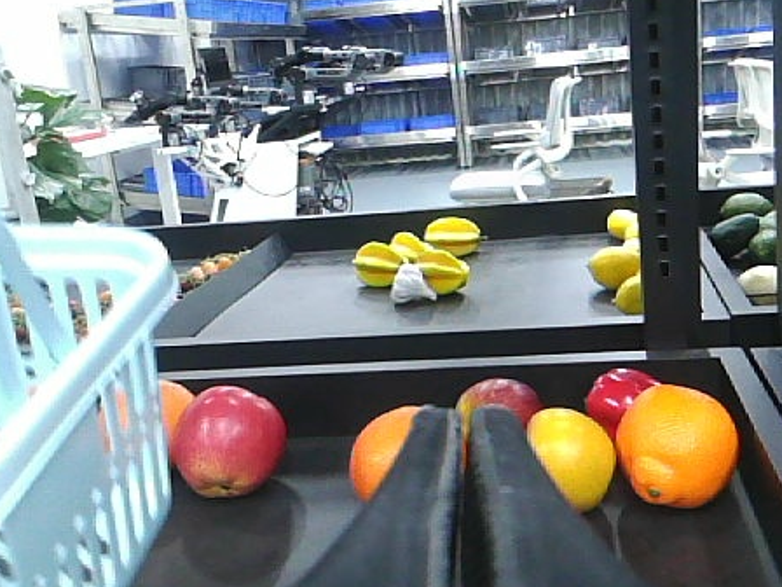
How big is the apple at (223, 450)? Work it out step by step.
True size ≈ 9.4 cm
Opposite edges: (201, 495), (252, 393)
Apparent size = √((252 − 201)² + (495 − 393)²) = 114 px
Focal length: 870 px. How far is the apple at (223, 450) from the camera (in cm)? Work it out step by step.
Depth = focal length × true size / apparent size = 870 × 9.4 / 114 = 71.7 cm
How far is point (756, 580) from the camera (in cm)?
58.7
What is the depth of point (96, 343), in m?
0.337
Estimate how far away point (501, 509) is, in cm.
9.0
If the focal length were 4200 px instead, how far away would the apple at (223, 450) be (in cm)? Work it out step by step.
Depth = focal length × true size / apparent size = 4200 × 9.4 / 114 = 346.3 cm
